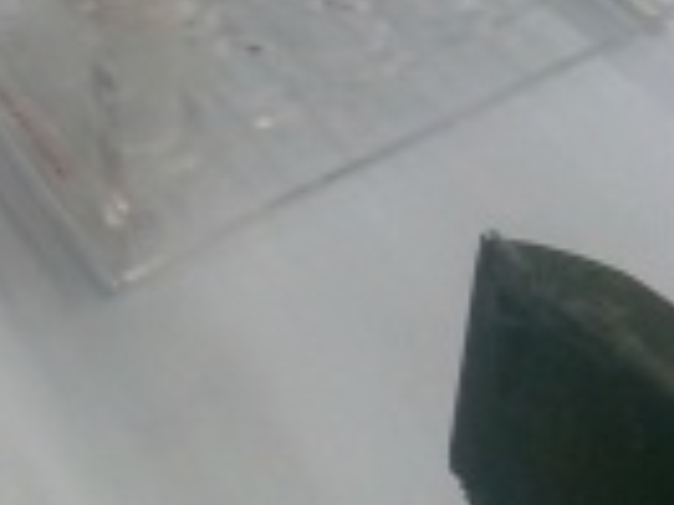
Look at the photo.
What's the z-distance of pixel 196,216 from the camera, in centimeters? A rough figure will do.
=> 24 centimeters
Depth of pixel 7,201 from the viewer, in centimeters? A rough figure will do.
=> 24 centimeters
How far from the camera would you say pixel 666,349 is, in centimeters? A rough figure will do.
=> 9 centimeters
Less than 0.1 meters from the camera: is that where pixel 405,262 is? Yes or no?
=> No
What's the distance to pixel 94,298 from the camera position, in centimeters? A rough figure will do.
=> 23 centimeters
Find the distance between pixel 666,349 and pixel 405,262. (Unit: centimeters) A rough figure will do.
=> 15 centimeters
